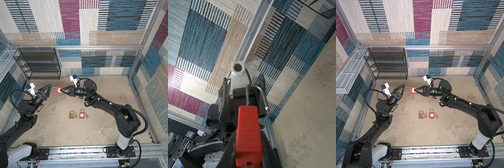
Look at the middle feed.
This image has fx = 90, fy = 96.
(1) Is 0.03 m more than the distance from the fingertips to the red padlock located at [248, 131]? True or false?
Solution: True.
